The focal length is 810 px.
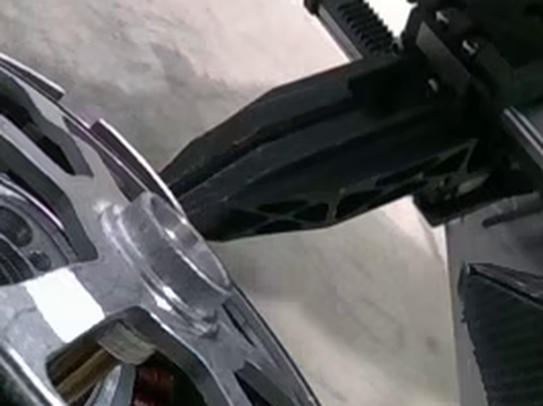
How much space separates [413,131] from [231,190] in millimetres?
41

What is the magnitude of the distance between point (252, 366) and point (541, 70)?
9.5cm

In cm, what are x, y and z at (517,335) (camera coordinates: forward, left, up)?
(9.0, -2.6, -1.4)

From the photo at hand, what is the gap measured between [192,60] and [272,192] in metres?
0.12

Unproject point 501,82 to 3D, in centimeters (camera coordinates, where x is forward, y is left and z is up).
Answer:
(16.7, -4.4, 2.4)

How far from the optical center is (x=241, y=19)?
32.6 cm

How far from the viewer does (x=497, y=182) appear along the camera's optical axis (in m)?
0.19

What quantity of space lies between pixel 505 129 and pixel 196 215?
0.211 ft

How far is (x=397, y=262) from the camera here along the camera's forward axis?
0.30 m

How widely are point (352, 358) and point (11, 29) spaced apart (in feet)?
0.44

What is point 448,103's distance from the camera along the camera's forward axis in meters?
0.18

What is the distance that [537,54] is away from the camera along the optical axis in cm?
17.0

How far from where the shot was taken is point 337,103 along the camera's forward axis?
179mm

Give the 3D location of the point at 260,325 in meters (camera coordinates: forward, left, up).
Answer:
(0.124, 0.002, -0.019)

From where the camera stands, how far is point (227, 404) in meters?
0.10

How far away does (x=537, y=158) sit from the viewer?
163 mm

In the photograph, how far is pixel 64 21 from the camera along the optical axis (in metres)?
0.23
